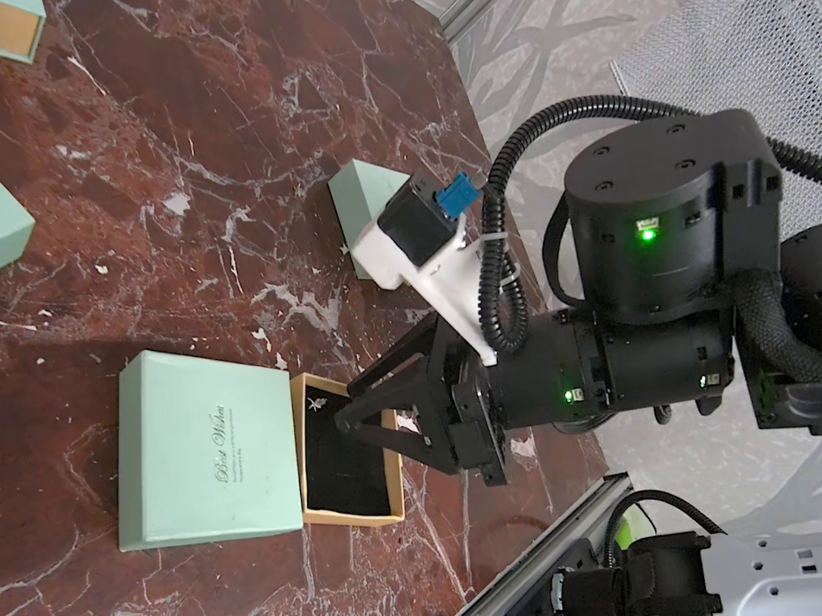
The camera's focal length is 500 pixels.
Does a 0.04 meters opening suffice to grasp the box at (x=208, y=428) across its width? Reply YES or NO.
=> NO.
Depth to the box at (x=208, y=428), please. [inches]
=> About 10.7 inches.
